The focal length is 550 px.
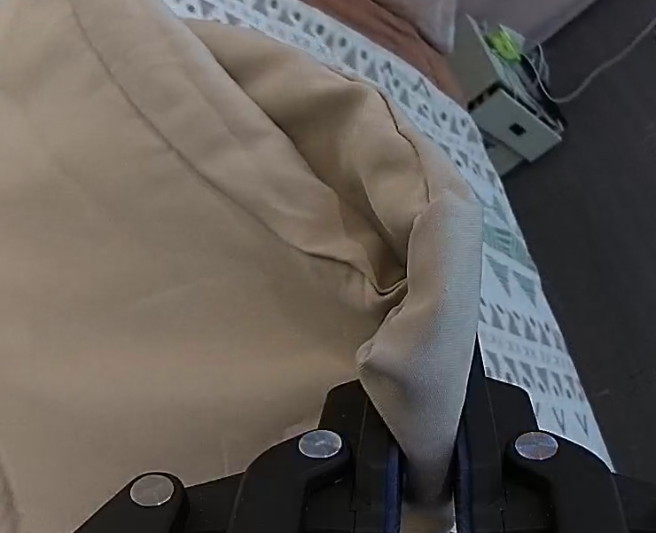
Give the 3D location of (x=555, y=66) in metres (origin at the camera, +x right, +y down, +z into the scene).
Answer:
(0.887, -0.786, 1.904)

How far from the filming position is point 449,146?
37.21 inches

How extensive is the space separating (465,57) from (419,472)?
5.996 ft

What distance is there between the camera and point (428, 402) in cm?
8.4

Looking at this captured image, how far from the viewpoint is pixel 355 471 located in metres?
0.081

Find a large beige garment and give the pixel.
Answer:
(152, 219)

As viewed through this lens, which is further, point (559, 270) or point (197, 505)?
point (559, 270)

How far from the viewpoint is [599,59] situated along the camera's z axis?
1756mm

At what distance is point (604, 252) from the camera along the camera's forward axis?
163.7 centimetres

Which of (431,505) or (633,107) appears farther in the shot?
(633,107)

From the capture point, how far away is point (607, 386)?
1.528m

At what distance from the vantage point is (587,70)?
5.876 feet

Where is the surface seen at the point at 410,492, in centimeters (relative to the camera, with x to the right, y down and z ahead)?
(1.3, 3.9, 8.8)

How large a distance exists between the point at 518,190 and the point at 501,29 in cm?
61.3

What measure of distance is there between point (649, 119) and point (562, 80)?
16.61 inches

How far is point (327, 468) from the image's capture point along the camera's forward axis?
77 millimetres

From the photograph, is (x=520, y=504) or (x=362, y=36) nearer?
(x=520, y=504)

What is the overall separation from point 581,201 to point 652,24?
747 millimetres
